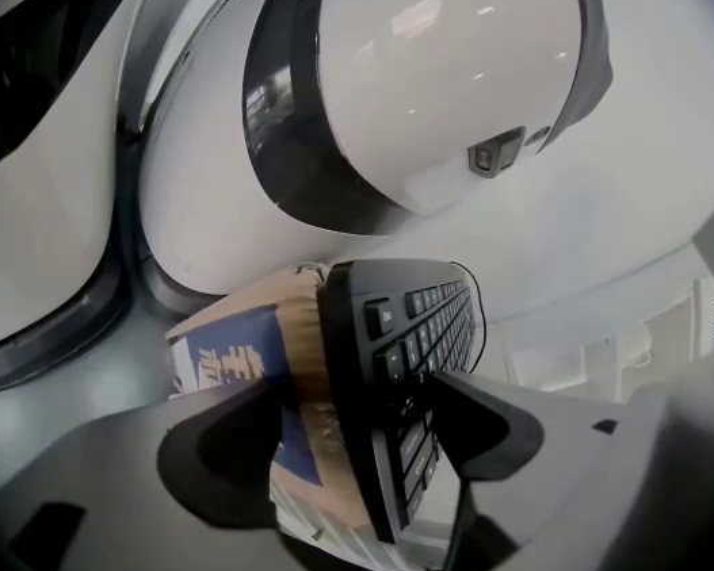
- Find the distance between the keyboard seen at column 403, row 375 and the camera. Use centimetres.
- about 10 centimetres
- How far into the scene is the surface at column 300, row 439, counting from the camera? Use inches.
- about 4 inches
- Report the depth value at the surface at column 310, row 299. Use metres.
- about 0.09 metres
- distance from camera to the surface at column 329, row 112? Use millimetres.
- about 151 millimetres
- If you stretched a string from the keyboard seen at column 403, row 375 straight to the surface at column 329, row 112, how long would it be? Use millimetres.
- about 216 millimetres
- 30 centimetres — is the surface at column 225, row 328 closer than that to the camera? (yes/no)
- yes
